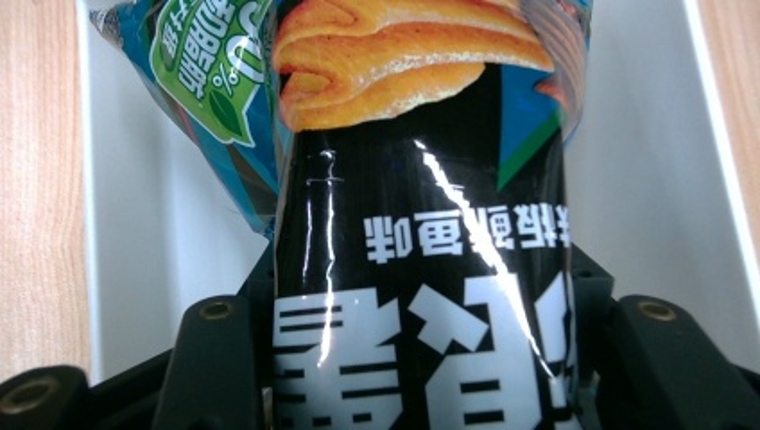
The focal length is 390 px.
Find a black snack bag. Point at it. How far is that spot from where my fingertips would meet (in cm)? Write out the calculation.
Where the fingertips would meet: pixel (410, 237), depth ~ 11.2 cm
Black snack bag: pixel (425, 328), depth ~ 6.2 cm
Ahead = object depth - fingertip depth = 6.2 - 11.2 = -5.0 cm
Right of the fingertips ~ -0.1 cm
Down from the fingertips ~ 1.2 cm
Total distance = sqrt(ahead**2 + right**2 + down**2) = sqrt((-5.0)**2 + (-0.1)**2 + 1.2**2) = 5.1 cm
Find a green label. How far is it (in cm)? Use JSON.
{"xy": [207, 63], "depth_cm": 8.2}
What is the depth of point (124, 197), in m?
0.145
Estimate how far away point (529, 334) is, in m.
0.061
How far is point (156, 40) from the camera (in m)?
0.086
